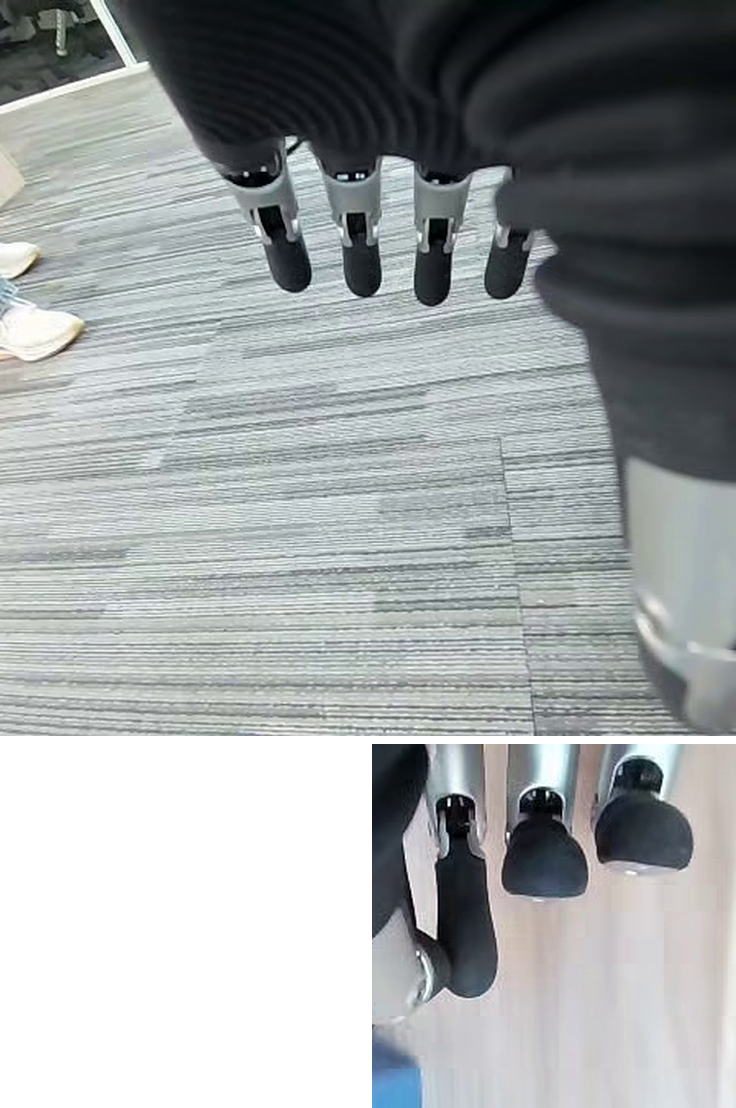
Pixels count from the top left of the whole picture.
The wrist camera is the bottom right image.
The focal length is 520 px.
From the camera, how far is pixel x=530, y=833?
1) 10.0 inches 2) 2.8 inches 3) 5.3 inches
3
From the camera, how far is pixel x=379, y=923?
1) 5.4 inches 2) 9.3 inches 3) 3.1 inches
3
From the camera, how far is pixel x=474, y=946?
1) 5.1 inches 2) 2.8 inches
1
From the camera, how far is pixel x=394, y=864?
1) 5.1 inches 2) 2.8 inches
2
